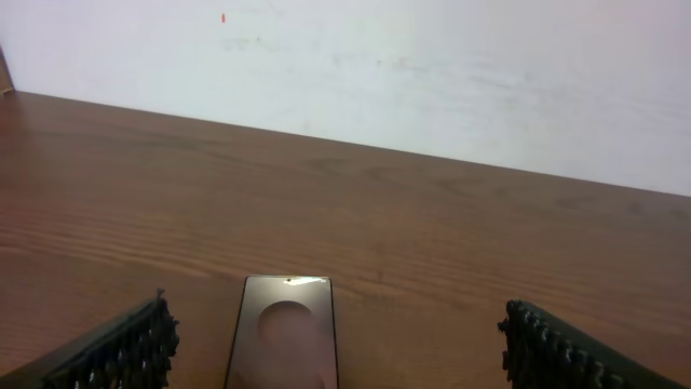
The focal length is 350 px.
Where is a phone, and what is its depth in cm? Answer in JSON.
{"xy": [284, 358], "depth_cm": 25.7}
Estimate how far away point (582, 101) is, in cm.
56.7
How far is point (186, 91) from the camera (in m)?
0.566
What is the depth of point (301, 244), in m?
0.366
